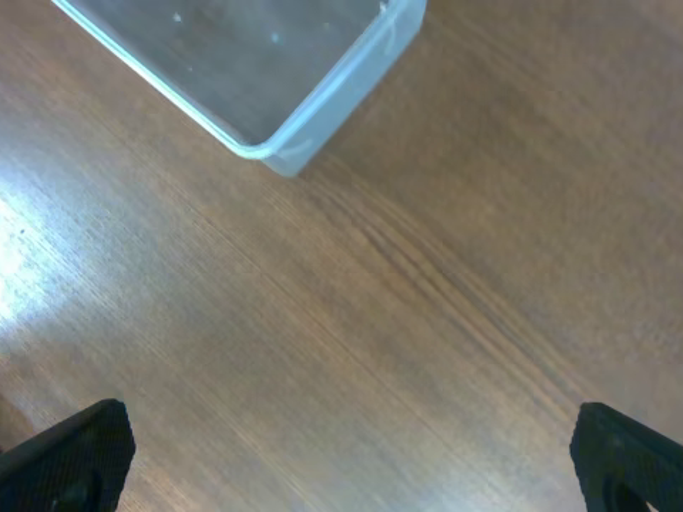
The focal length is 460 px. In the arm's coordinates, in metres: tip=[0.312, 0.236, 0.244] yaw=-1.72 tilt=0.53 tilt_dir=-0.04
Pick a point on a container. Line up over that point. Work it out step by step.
Container: pixel (268, 66)
Going straight down, the gripper lands at: (371, 334)
Offset right in the image ≈ -0.083 m
Offset up in the image ≈ 0.213 m
Image right, in the arm's axes = (cos(yaw), sin(yaw)) = (cos(-1.72), sin(-1.72)) = (-0.149, -0.989)
Image up, in the arm's axes = (-sin(yaw), cos(yaw)) = (0.989, -0.149)
Move = offset right × image right + offset up × image up = -0.083 × (-0.149, -0.989) + 0.213 × (0.989, -0.149) = (0.223, 0.050) m
Goal = tip + move = (0.312, 0.236) + (0.223, 0.050) = (0.535, 0.286) m
Length of the move = √(0.223² + 0.050²) = 0.229 m
Lined up before moving (within 0.02 m)? 0.229 ≥ 0.02, so no
